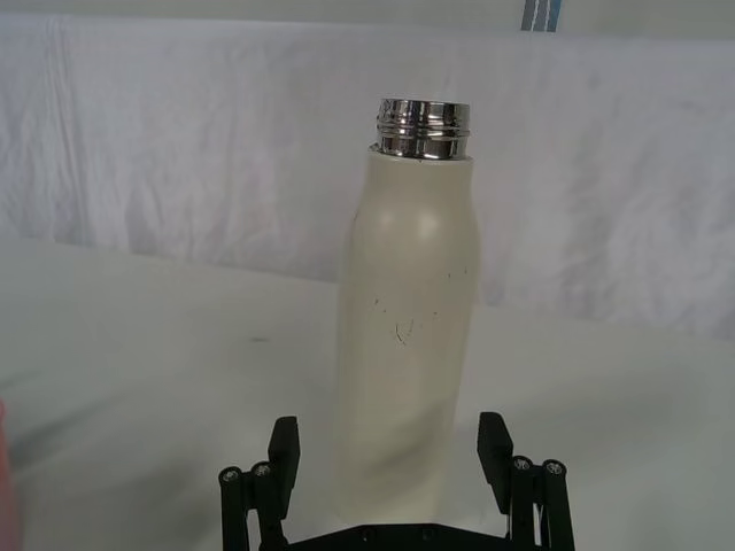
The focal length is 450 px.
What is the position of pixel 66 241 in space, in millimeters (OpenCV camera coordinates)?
(-498, -67, 731)

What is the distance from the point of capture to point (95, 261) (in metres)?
0.608

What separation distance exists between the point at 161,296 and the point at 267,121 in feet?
0.857

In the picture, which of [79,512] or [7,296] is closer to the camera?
[79,512]

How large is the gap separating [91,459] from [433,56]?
0.512m

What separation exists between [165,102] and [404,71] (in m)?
0.329

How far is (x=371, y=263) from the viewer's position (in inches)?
7.29

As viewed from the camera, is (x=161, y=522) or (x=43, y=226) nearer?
(x=161, y=522)

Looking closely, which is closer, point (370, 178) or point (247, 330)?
point (370, 178)

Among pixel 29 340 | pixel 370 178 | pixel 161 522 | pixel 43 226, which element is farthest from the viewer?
pixel 43 226

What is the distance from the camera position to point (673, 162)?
0.514 meters

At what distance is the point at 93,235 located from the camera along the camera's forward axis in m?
0.716

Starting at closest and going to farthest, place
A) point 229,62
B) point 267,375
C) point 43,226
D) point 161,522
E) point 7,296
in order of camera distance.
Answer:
point 161,522 → point 267,375 → point 7,296 → point 229,62 → point 43,226

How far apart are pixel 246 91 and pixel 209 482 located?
48.5cm

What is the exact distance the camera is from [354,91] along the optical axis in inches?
21.84

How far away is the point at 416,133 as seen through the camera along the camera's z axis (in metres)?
0.180

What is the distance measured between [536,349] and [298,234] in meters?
0.354

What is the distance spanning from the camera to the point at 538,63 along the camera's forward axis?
506mm

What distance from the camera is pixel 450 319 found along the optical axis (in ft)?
0.643

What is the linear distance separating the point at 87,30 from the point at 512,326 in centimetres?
67.0

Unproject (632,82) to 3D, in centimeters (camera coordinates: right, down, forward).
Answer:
(28.8, -22.2, 49.5)

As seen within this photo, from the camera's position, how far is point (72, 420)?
0.323 meters

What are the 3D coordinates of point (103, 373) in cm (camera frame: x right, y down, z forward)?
(-22.6, 7.7, 37.9)
